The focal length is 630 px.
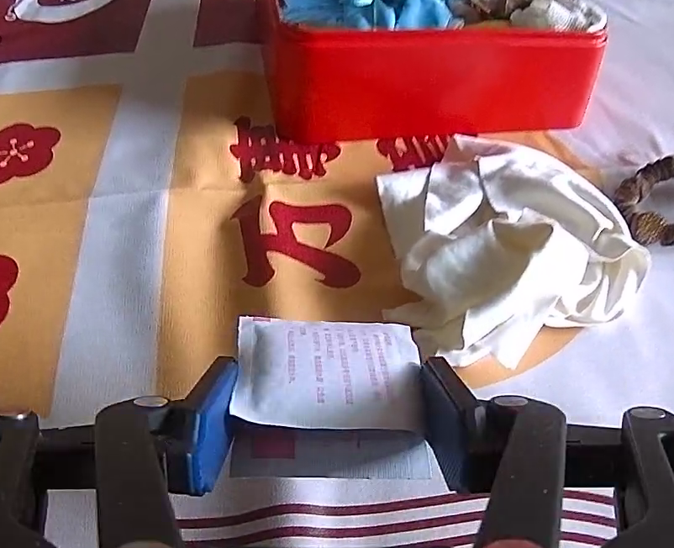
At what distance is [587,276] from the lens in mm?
248

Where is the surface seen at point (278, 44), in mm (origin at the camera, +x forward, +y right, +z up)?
(282, -28, 108)

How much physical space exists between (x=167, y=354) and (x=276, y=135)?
0.14 meters

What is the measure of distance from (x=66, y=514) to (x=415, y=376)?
0.12m

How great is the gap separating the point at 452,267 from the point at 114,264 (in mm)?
137

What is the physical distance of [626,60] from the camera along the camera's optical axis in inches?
15.77

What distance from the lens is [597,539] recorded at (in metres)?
0.18

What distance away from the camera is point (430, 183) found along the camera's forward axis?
0.900 ft

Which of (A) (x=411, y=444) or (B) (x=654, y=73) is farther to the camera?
(B) (x=654, y=73)

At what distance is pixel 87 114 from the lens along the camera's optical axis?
0.33m

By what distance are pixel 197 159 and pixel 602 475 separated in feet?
0.81

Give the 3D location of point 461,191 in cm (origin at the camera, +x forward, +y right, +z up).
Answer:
(27.0, 5.5, 3.6)

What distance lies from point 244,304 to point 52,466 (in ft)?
0.51

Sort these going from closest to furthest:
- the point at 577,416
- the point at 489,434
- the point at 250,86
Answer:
the point at 489,434 → the point at 577,416 → the point at 250,86

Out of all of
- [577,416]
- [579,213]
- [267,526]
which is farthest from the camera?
[579,213]

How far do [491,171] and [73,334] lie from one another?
0.19 meters

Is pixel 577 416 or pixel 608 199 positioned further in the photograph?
pixel 608 199

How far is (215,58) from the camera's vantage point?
14.45 inches

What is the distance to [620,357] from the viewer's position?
9.10 inches

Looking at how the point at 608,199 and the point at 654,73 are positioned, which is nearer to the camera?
the point at 608,199

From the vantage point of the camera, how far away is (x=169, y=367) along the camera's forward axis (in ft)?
0.72

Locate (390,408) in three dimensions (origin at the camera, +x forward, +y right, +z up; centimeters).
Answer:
(14.0, 1.2, -3.0)

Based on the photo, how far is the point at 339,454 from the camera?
14.2 centimetres
